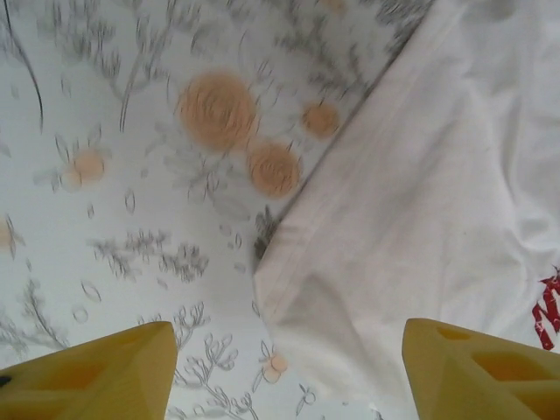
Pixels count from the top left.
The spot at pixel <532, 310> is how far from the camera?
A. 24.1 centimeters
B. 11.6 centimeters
A
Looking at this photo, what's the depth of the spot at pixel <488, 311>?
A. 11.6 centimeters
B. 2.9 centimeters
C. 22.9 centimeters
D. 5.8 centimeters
C
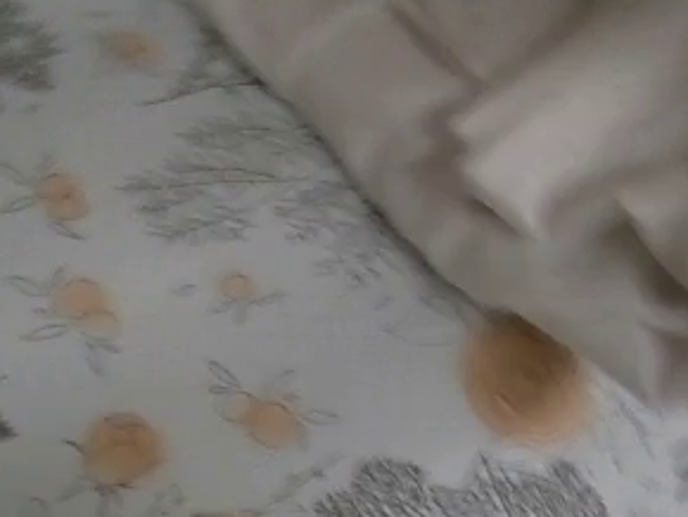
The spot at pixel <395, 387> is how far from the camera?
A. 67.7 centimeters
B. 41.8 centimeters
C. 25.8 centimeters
C
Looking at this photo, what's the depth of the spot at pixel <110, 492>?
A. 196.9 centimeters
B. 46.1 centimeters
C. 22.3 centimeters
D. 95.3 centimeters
C
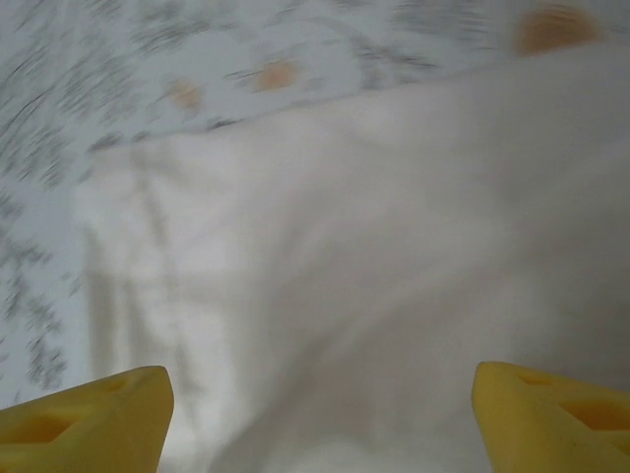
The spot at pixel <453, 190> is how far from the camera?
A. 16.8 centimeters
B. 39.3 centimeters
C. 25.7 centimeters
A
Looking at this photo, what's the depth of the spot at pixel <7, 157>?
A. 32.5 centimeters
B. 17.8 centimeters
B
